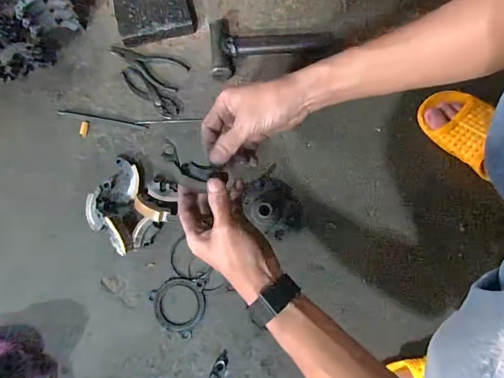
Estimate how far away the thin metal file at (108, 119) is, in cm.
54.2
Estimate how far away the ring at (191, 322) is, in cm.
47.2
